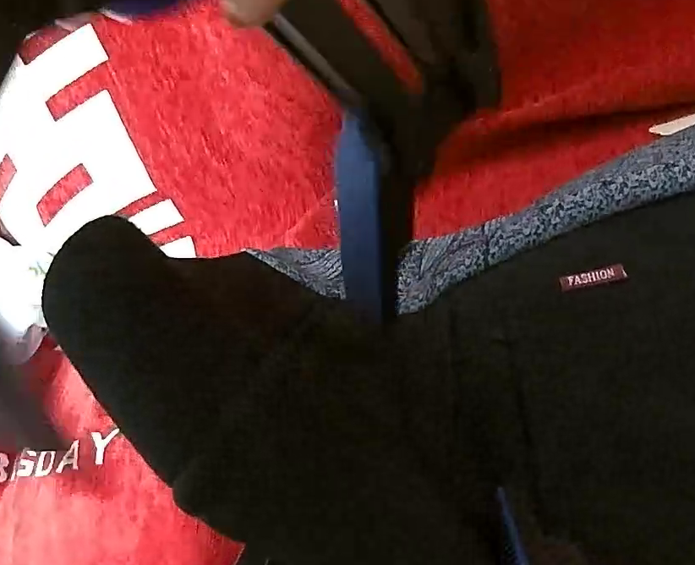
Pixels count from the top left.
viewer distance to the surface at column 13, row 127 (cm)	32
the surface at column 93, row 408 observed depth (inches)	13
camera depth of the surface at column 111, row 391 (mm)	83
